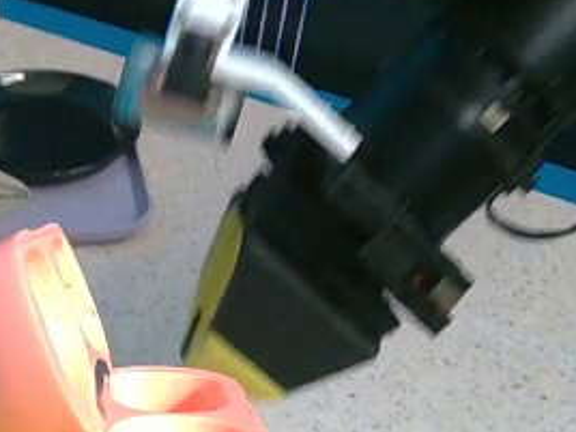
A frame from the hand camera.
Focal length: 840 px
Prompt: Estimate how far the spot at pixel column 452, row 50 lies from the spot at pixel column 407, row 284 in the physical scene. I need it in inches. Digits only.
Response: 3

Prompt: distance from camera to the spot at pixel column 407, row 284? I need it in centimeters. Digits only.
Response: 27

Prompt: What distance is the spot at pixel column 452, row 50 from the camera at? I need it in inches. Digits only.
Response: 11

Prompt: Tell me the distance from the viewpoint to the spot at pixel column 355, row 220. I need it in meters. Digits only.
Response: 0.25

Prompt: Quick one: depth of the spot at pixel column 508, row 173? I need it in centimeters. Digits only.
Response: 28

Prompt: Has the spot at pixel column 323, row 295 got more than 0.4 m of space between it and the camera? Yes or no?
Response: no

